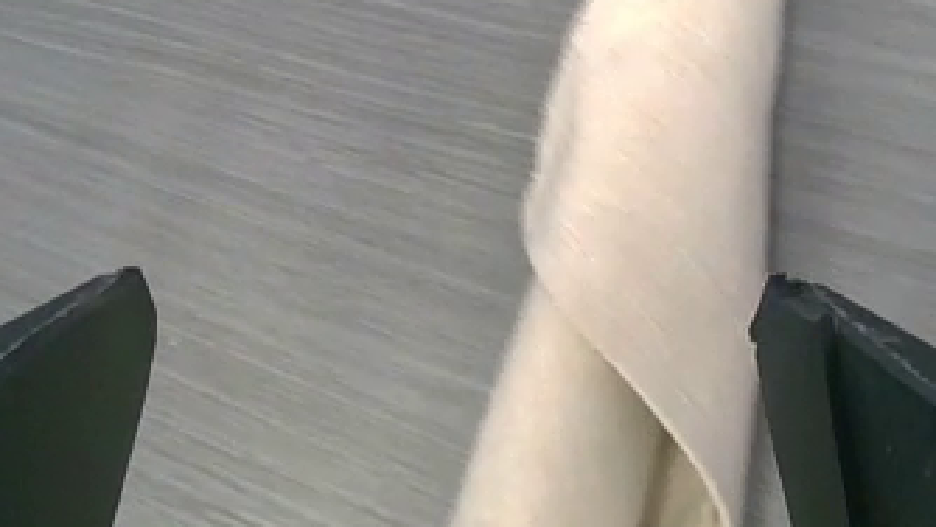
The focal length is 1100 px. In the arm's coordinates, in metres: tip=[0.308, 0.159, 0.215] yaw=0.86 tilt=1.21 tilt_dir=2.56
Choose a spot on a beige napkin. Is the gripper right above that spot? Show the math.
Beige napkin: at (612, 461)
Spot straight below the gripper: (657, 420)
Offset right in the picture ≈ -0.016 m
Offset up in the picture ≈ -0.009 m
Picture right, in the arm's axes = (cos(yaw), sin(yaw)) = (cos(0.86), sin(0.86)) = (0.652, 0.758)
Picture up, in the arm's axes = (-sin(yaw), cos(yaw)) = (-0.758, 0.652)
Move = offset right × picture right + offset up × picture up = -0.016 × (0.652, 0.758) + (-0.009) × (-0.758, 0.652) = (-0.004, -0.018) m
Target = tip + move = (0.308, 0.159) + (-0.004, -0.018) = (0.304, 0.141) m
Length of the move = √((-0.004)² + (-0.018)²) = 0.018 m
Lined up (within 0.02 m)? 0.018 < 0.02, so yes
